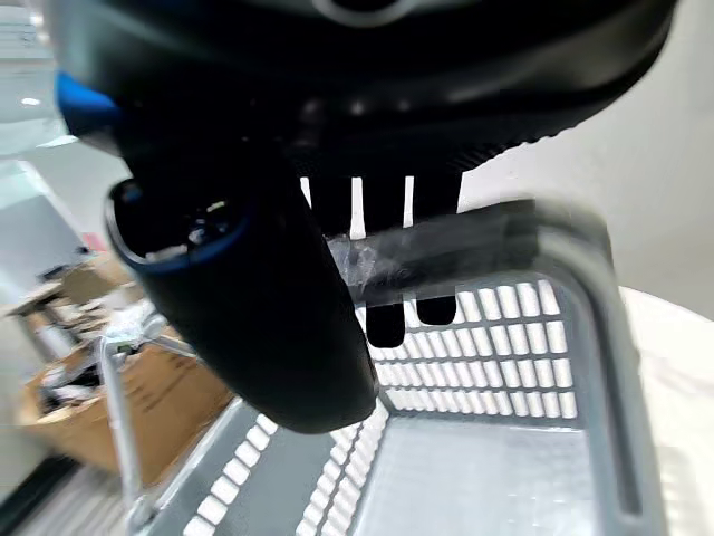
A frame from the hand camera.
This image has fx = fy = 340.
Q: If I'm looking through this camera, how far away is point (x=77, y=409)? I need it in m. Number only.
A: 1.03
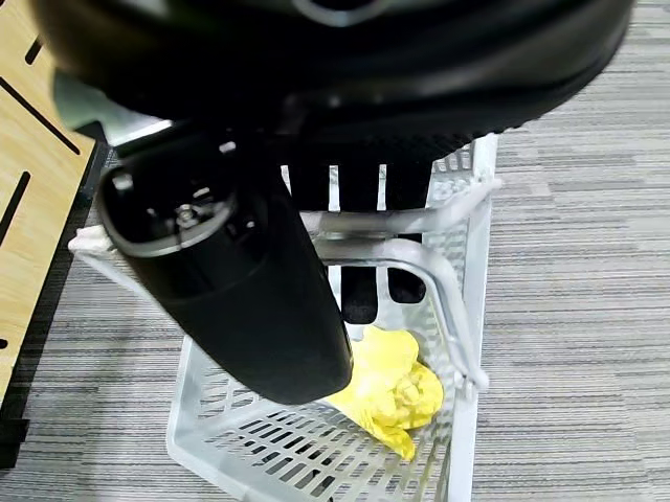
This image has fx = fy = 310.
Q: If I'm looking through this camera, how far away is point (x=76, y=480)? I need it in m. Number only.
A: 0.56
